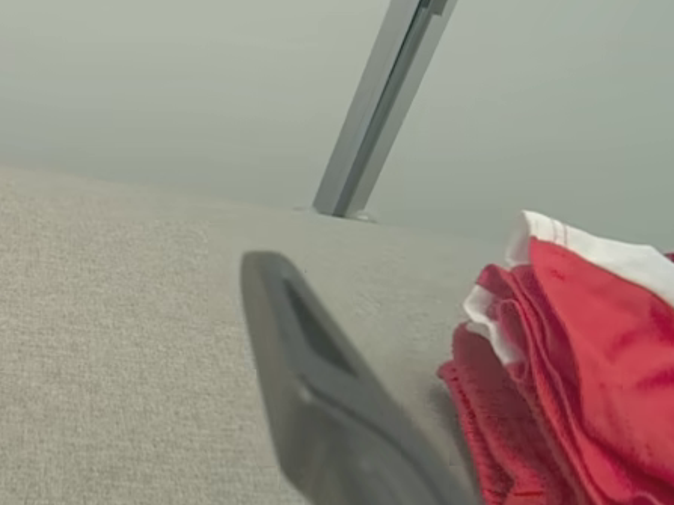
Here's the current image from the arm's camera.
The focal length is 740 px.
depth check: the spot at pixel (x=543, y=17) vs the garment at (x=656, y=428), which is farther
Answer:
the spot at pixel (x=543, y=17)
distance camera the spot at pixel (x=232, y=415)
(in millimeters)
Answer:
294 mm
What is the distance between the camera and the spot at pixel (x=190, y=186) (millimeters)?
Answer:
785 mm
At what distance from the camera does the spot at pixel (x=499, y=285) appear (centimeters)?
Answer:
32.0 cm
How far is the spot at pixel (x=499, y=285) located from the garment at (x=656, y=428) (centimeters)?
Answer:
7.0 cm
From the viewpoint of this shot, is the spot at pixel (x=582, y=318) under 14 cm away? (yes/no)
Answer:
no
